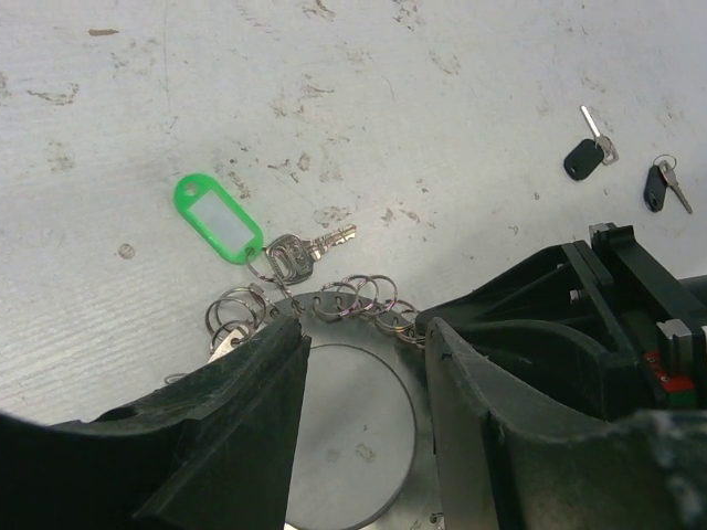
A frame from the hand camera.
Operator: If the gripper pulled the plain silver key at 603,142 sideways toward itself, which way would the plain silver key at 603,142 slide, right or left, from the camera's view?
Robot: Left.
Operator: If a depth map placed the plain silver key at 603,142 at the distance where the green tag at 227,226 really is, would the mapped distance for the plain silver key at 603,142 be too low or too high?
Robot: Too low.
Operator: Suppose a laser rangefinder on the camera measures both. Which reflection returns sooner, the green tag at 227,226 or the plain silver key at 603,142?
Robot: The green tag.
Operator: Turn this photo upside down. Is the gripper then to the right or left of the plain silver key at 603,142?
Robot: Right.
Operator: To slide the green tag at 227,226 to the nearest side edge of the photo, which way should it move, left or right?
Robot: Left.
